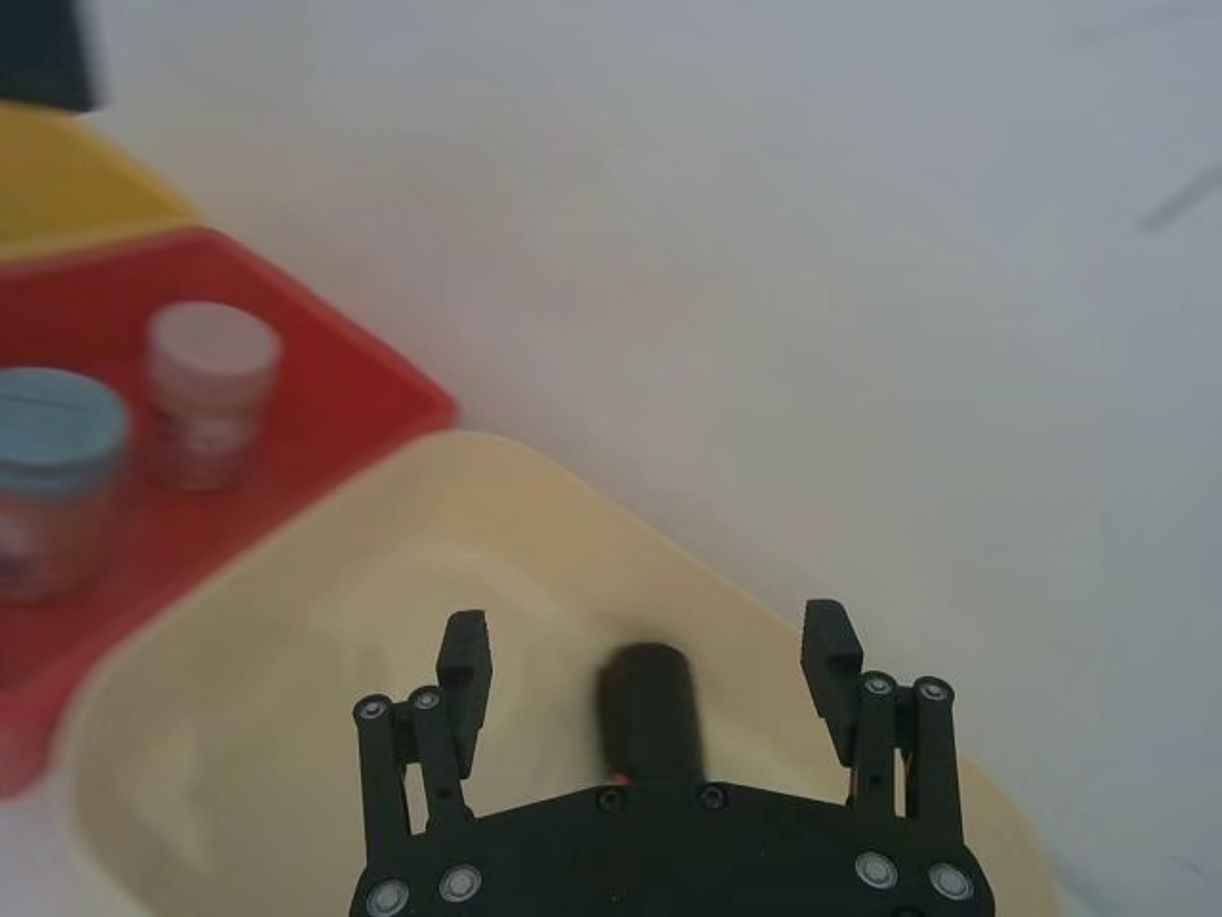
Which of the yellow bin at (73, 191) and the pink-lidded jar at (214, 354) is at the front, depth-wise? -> the pink-lidded jar
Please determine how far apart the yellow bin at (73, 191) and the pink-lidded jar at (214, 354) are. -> roughly 0.177 m
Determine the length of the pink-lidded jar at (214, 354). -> roughly 0.083 m
